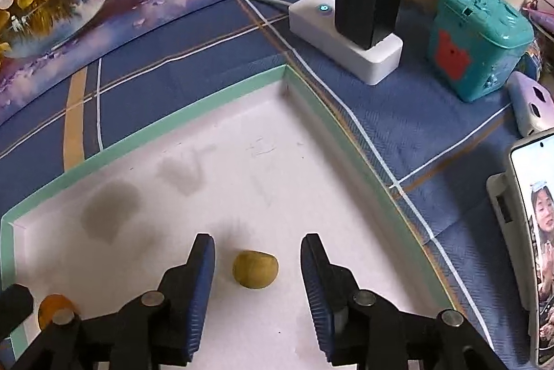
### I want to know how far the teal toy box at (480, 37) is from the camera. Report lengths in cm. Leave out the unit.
17

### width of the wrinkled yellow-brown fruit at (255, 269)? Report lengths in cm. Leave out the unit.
3

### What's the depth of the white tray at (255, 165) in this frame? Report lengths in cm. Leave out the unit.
22

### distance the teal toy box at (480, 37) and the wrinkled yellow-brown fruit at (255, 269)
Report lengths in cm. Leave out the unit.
23

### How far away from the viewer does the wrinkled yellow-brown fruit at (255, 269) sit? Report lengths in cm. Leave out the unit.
16

